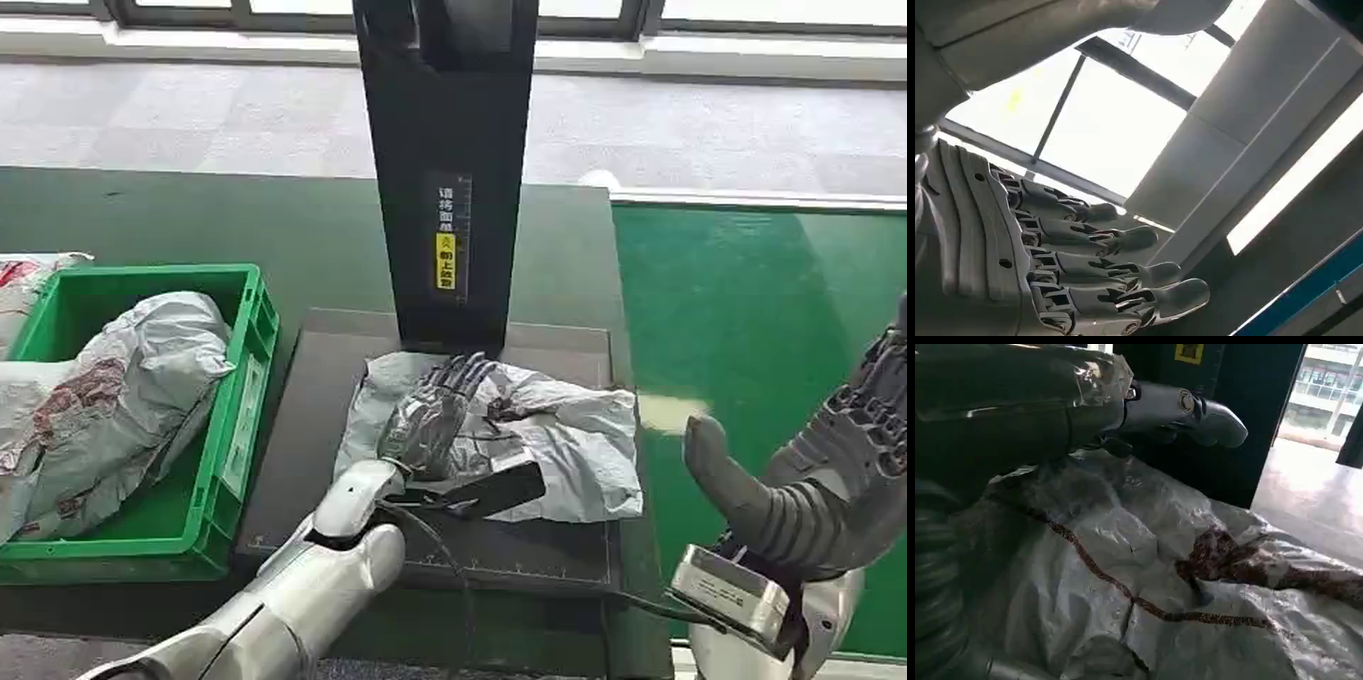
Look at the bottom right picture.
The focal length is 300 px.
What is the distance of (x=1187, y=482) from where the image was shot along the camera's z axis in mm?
270

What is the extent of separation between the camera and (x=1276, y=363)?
20.3cm

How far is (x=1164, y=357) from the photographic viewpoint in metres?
0.23

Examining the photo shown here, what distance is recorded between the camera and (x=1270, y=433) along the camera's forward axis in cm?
22.5

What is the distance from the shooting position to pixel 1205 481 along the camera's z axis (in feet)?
0.86

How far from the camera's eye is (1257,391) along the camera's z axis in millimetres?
214

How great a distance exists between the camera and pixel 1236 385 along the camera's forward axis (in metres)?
0.22

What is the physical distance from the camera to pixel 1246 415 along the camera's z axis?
224 millimetres
